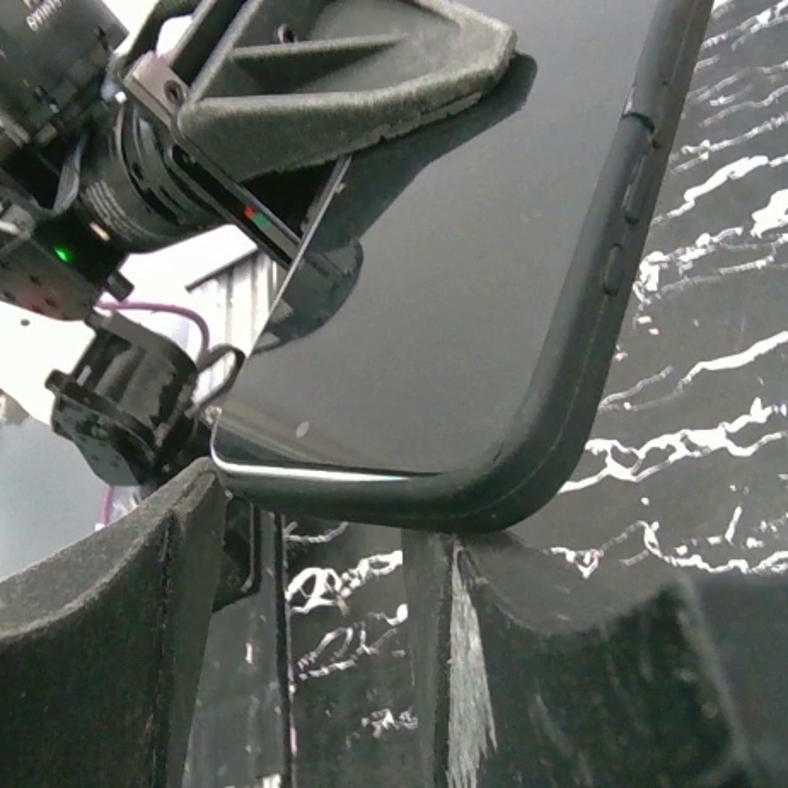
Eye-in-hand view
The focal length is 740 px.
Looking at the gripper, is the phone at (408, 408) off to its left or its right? Right
